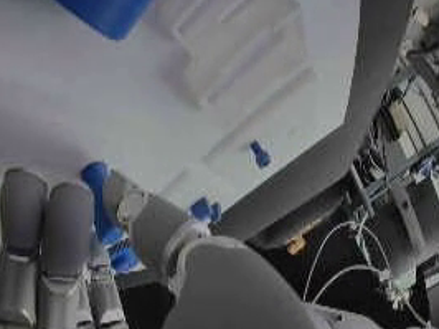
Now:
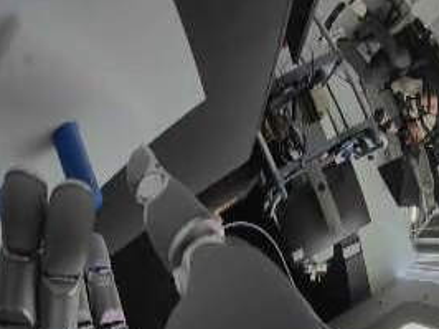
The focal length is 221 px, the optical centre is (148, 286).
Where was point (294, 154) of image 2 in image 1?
[376, 173]
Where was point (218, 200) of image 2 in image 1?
[306, 219]
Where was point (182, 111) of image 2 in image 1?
[328, 131]
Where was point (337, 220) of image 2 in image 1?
[421, 240]
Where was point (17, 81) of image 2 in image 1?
[295, 96]
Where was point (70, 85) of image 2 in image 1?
[304, 106]
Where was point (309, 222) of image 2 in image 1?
[395, 242]
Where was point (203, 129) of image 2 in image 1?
[331, 145]
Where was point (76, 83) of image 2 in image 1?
[306, 106]
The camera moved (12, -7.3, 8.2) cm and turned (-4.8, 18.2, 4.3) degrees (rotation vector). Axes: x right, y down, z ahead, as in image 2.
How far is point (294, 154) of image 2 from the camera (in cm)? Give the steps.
Same point in image 1: (376, 173)
Lens distortion: too large to triangulate
Estimated depth ≈ 138.9 cm
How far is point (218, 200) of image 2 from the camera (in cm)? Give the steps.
Same point in image 1: (306, 219)
Lens distortion: too large to triangulate
Estimated depth ≈ 129.8 cm
